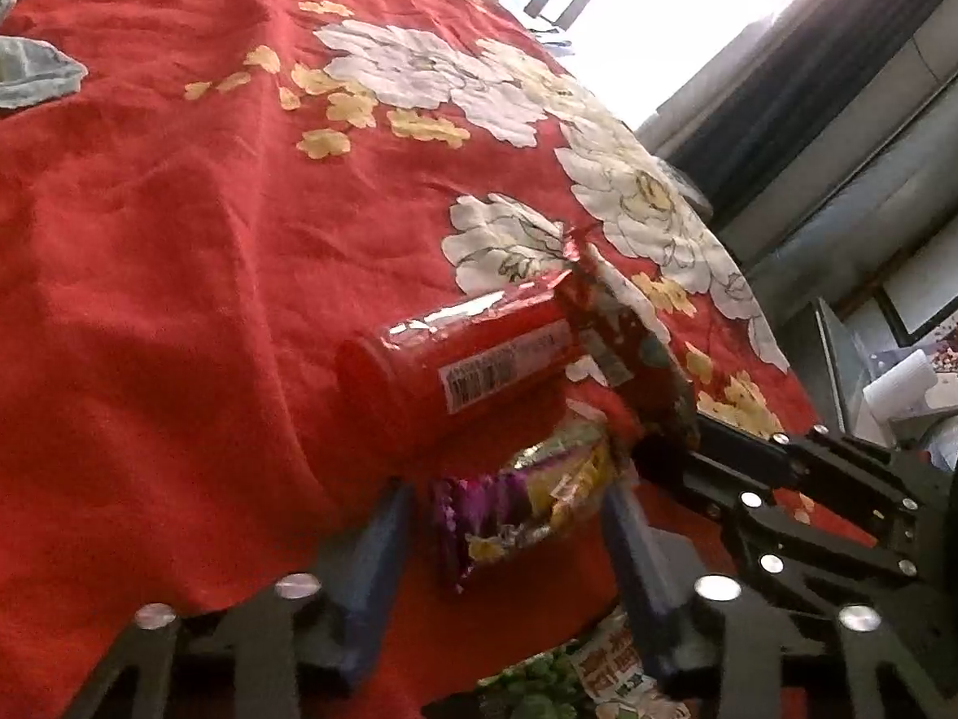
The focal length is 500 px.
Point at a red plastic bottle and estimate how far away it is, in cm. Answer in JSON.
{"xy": [425, 374], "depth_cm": 11.9}
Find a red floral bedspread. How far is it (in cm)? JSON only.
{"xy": [113, 290], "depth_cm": 9.1}
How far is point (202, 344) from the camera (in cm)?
9.9
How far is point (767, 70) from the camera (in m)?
1.51
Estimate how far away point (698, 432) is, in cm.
17.2
